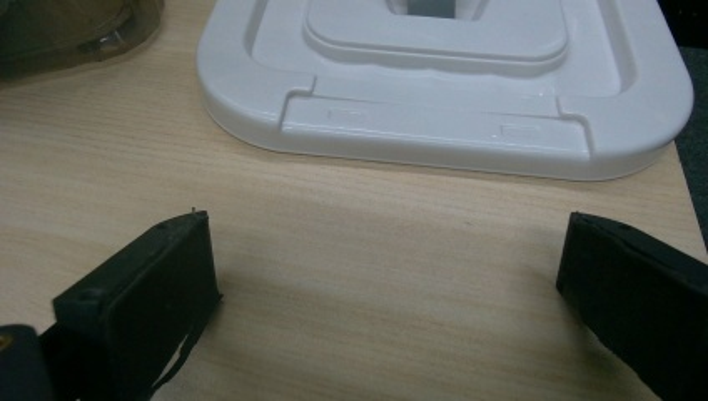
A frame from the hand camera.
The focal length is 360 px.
> Out of point [448, 343] and the white lid near [451, 126], which one is the farther away? Reply in plain English.
That's the white lid near [451, 126].
> I'd like the distance from the camera to point [40, 29]. Reply in plain English.
Close to 5.1 in.
> Need depth of point [647, 172] from the camera. Reply in plain English.
About 4.4 in.
> how much deeper in the frame is point [269, 91] than point [242, 373]
Reply in plain English.
It's 1.1 in farther away.
> How far is point [608, 231] from where the picture was taken? Reply in plain English.
Close to 2.8 in.
> So how far is point [40, 29] from point [647, 172]? Reply in plain English.
Somewhere around 8.3 in.
> What is the distance between the camera and point [571, 159]? Reply in plain English.
Around 4.1 in.
